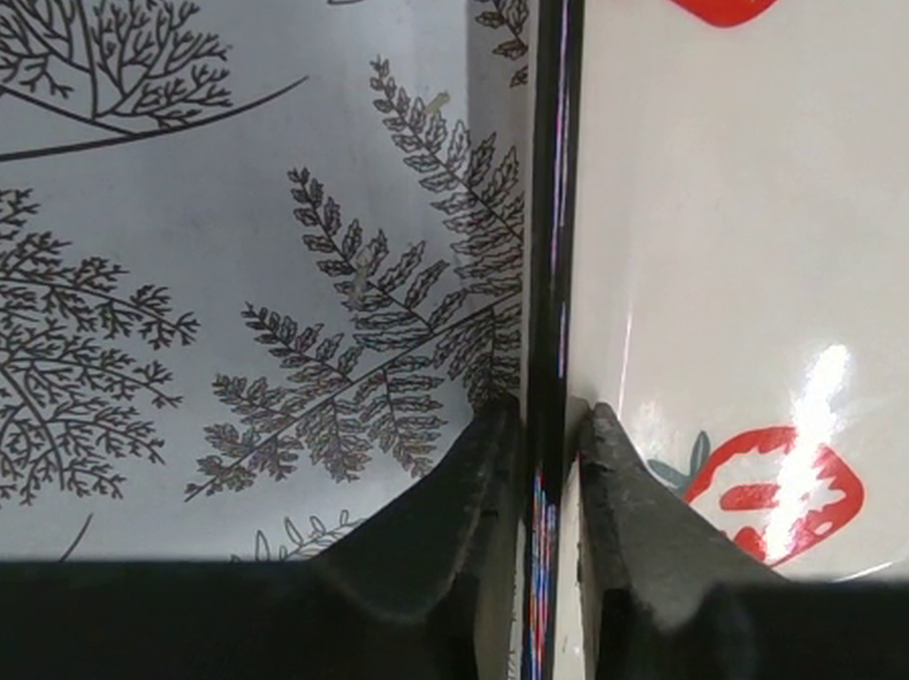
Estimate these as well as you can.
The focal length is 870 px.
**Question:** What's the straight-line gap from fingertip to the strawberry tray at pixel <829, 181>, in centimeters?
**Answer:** 6.5

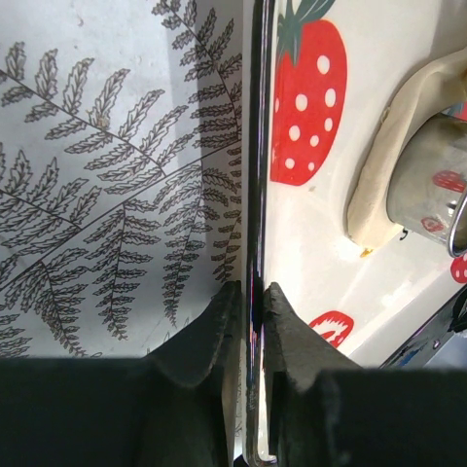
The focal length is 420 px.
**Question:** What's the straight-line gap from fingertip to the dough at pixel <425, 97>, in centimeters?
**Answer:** 10.5

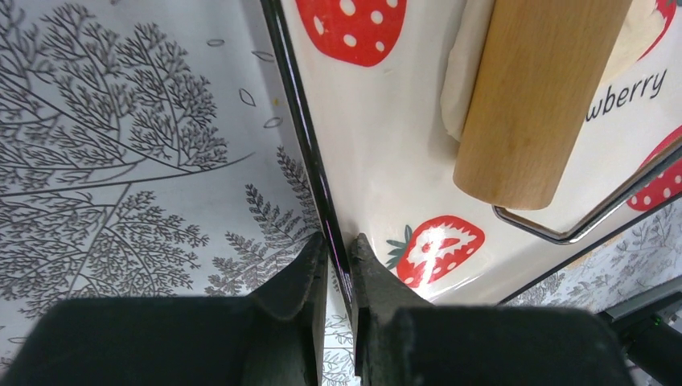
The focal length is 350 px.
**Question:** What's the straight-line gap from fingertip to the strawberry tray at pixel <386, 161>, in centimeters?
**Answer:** 4.0

